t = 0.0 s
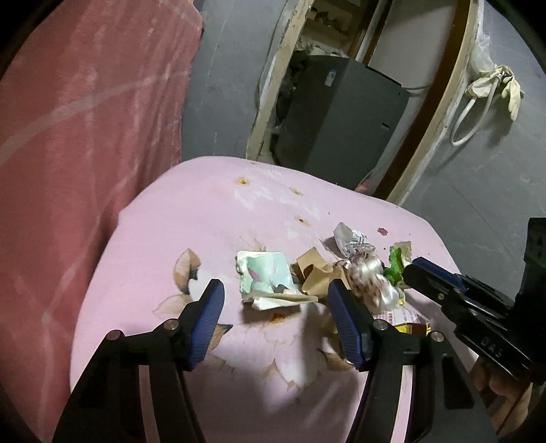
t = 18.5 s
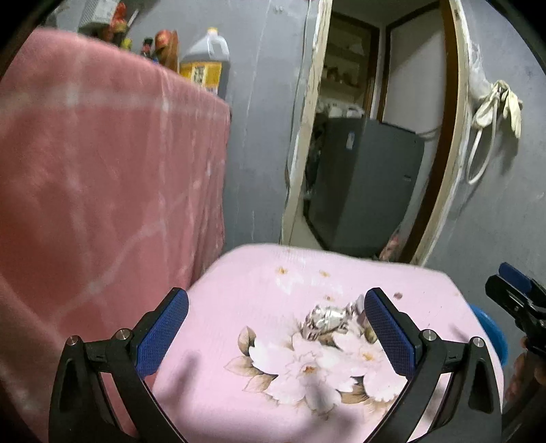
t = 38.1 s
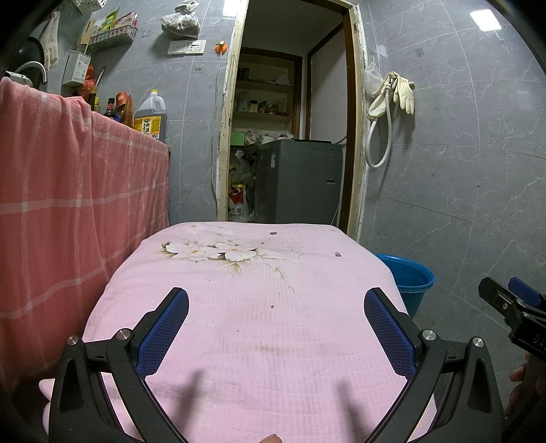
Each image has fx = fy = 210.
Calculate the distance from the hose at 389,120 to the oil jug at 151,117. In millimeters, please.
Just about 1054 millimeters.
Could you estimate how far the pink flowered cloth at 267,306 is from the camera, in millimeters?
The depth is 212 millimeters.
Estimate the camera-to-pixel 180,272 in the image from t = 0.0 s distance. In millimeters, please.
That's 125 millimeters.
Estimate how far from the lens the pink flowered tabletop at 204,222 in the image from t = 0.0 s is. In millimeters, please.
The pink flowered tabletop at 204,222 in the image from t = 0.0 s sits about 165 millimeters away.
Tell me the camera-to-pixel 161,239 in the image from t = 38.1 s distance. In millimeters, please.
Depth: 379 millimeters.
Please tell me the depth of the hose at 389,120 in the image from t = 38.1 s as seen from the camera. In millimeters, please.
Somewhere near 812 millimeters.
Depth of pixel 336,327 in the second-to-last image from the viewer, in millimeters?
Pixel 336,327 in the second-to-last image sits about 207 millimeters away.
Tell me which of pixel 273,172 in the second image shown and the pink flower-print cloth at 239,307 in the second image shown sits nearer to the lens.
The pink flower-print cloth at 239,307 in the second image shown, I think.
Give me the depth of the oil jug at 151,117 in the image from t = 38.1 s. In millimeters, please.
610 millimeters.
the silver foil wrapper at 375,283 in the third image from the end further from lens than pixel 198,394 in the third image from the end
Yes.
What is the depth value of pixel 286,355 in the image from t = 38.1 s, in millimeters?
Depth: 151 millimeters.
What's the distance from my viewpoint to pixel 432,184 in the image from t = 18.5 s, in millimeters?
About 778 millimeters.
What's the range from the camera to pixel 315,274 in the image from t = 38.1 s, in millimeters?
Close to 283 millimeters.
